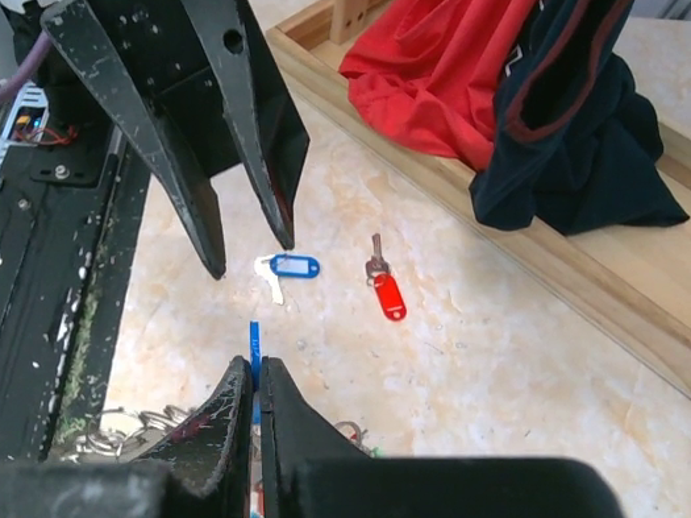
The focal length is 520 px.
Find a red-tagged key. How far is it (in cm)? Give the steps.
Position in the image: (384, 284)
Opposite edges: (381, 275), (398, 320)
Span in pixels = sqrt((398 - 381)^2 + (320 - 275)^2) = 48 px
Real span: about 4.7 cm
Depth = focal length * real span / span in pixels = 520 * 4.7 / 48 = 50.9 cm
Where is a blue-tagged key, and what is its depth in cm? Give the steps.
Position in the image: (291, 266)
Opposite edges: (270, 265), (319, 265)
Span in pixels = 319 - 270 = 49 px
Real span: about 4.7 cm
Depth = focal length * real span / span in pixels = 520 * 4.7 / 49 = 49.9 cm
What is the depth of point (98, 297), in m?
0.49
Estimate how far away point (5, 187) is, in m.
0.52
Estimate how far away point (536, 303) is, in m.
0.49
